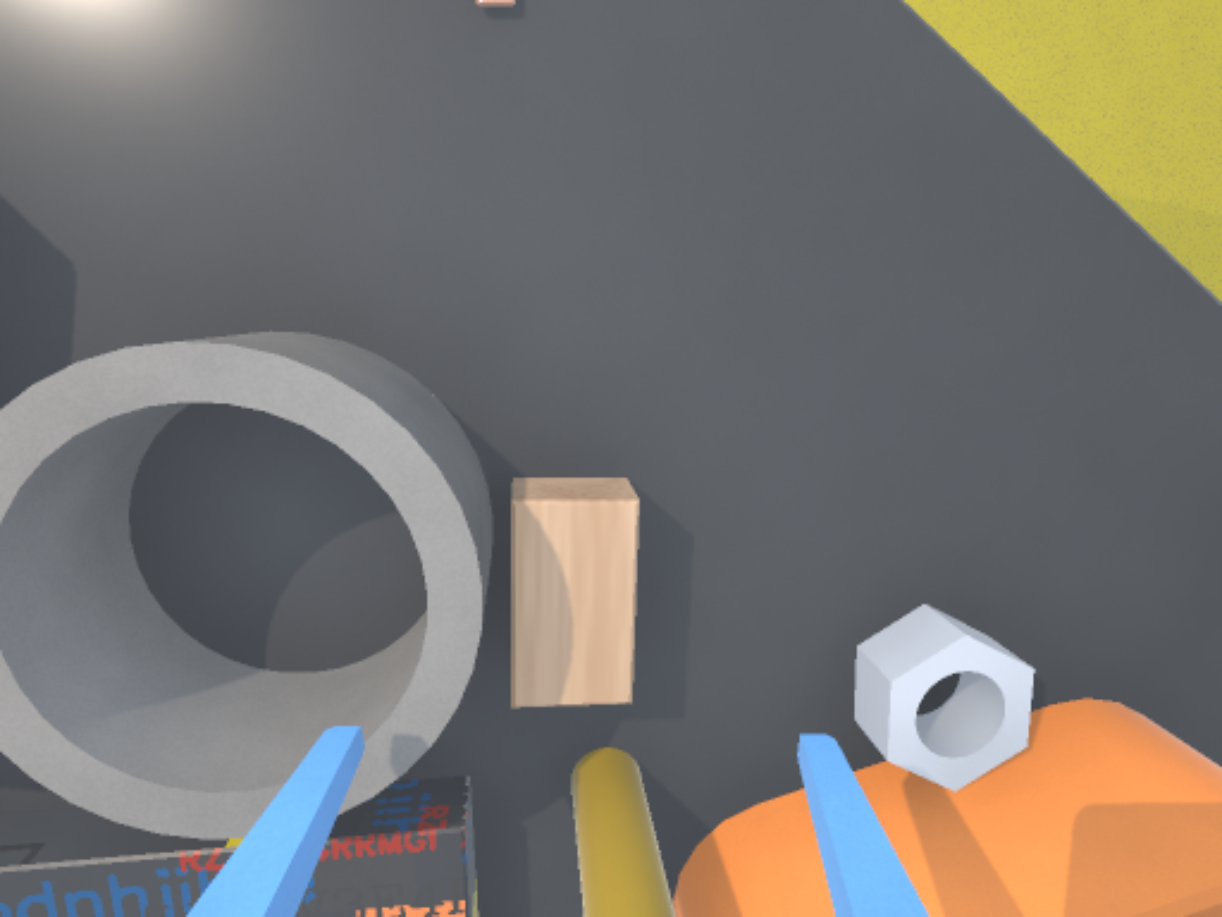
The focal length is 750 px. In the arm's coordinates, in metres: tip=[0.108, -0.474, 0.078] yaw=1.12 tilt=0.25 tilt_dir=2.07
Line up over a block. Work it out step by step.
Block: pixel (574, 591)
Spot straight below the gripper: (566, 639)
Offset right in the image ≈ 0.002 m
Offset up in the image ≈ 0.012 m
Image right, in the arm's axes = (cos(yaw), sin(yaw)) = (cos(1.12), sin(1.12)) = (0.436, 0.900)
Image up, in the arm's axes = (-sin(yaw), cos(yaw)) = (-0.900, 0.436)
Move = offset right × image right + offset up × image up = 0.002 × (0.436, 0.900) + 0.012 × (-0.900, 0.436) = (-0.010, 0.007) m
Goal = tip + move = (0.108, -0.474) + (-0.010, 0.007) = (0.098, -0.467) m
Distance to move = √((-0.010)² + 0.007²) = 0.012 m
Lined up already (within 0.02 m)? 0.012 < 0.02, so yes
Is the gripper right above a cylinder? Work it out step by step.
Cylinder: pixel (616, 839)
Spot straight below the gripper: (566, 639)
Offset right in the image ≈ 0.011 m
Offset up in the image ≈ -0.043 m
Image right, in the arm's axes = (cos(yaw), sin(yaw)) = (cos(1.12), sin(1.12)) = (0.436, 0.900)
Image up, in the arm's axes = (-sin(yaw), cos(yaw)) = (-0.900, 0.436)
Move = offset right × image right + offset up × image up = 0.011 × (0.436, 0.900) + (-0.043) × (-0.900, 0.436) = (0.043, -0.009) m
Goal = tip + move = (0.108, -0.474) + (0.043, -0.009) = (0.151, -0.483) m
Distance to move = √(0.043² + (-0.009)²) = 0.044 m
Lined up (within 0.02 m)? 0.044 ≥ 0.02, so no
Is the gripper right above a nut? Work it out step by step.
Nut: pixel (963, 719)
Spot straight below the gripper: (566, 639)
Offset right in the image ≈ 0.110 m
Offset up in the image ≈ -0.036 m
Image right, in the arm's axes = (cos(yaw), sin(yaw)) = (cos(1.12), sin(1.12)) = (0.436, 0.900)
Image up, in the arm's axes = (-sin(yaw), cos(yaw)) = (-0.900, 0.436)
Move = offset right × image right + offset up × image up = 0.110 × (0.436, 0.900) + (-0.036) × (-0.900, 0.436) = (0.080, 0.083) m
Goal = tip + move = (0.108, -0.474) + (0.080, 0.083) = (0.188, -0.391) m
Distance to move = √(0.080² + 0.083²) = 0.115 m
Lined up (within 0.02 m)? 0.115 ≥ 0.02, so no
